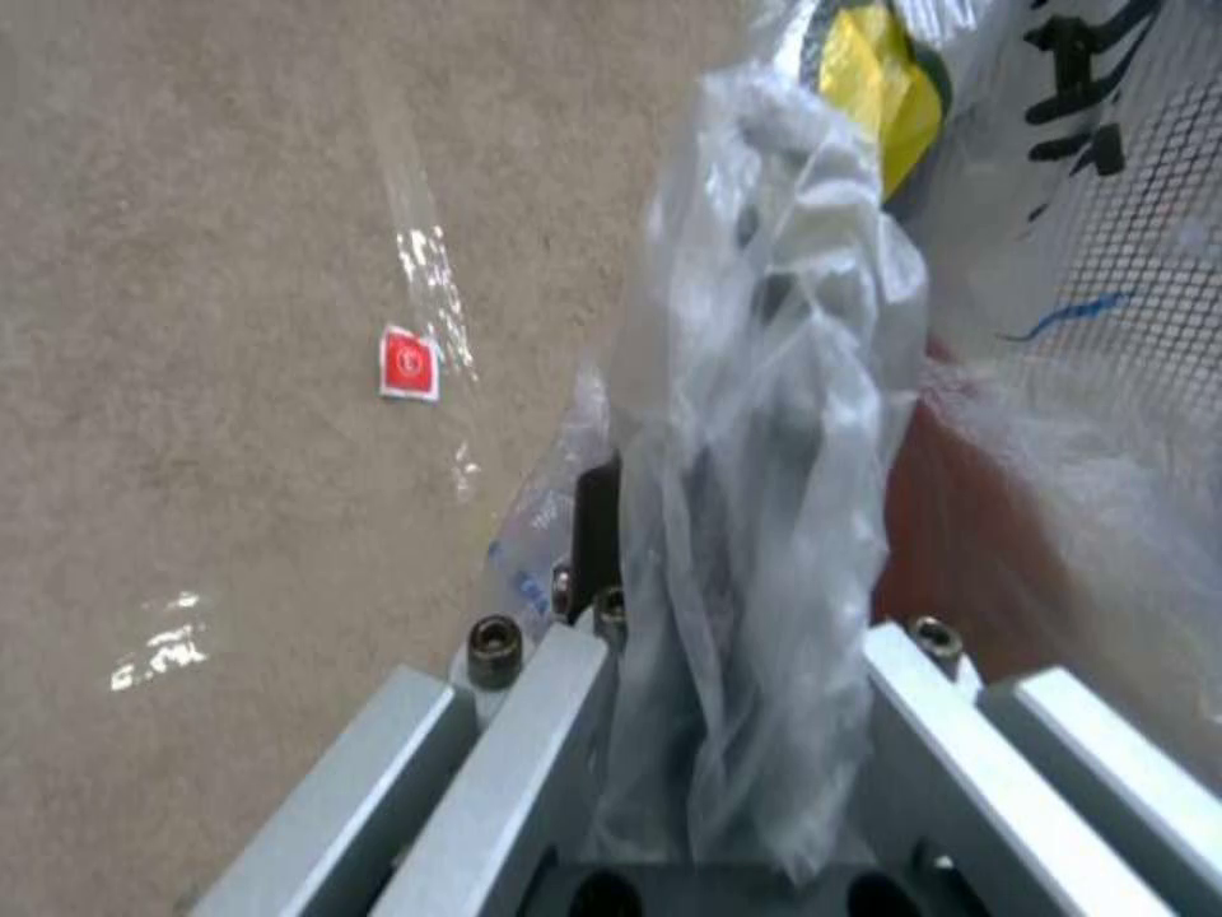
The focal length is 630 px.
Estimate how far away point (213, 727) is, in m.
0.399
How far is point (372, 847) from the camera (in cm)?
6.9
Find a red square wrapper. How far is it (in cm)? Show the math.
Position in the image: (410, 363)
Opposite edges: (379, 363), (438, 363)
Size in the image = 438 − 379 = 59 px
Actual size ≈ 4.7 cm
Depth = focal length × actual size ÷ size in the image = 630 × 4.7 ÷ 59 = 50.2 cm
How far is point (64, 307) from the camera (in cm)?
45.9
